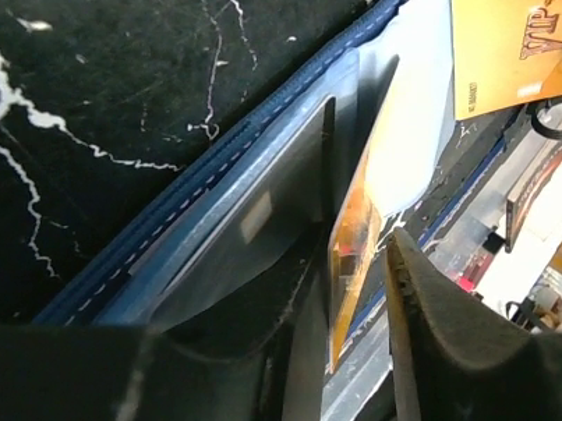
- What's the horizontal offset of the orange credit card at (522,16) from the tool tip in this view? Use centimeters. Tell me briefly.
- About 4.6 cm to the right.
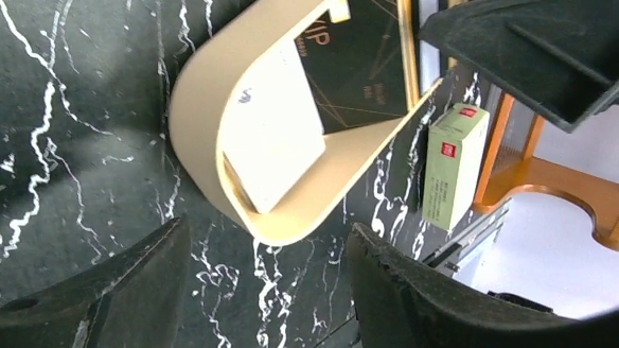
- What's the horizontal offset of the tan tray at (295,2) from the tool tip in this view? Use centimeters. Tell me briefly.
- About 1.0 cm to the right.
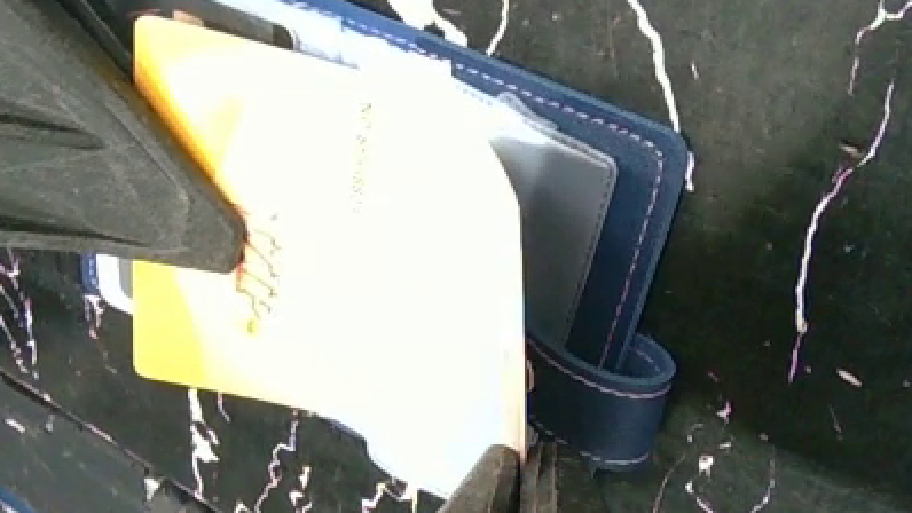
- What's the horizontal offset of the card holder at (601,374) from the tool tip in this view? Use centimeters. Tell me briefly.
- About 1.4 cm to the right.
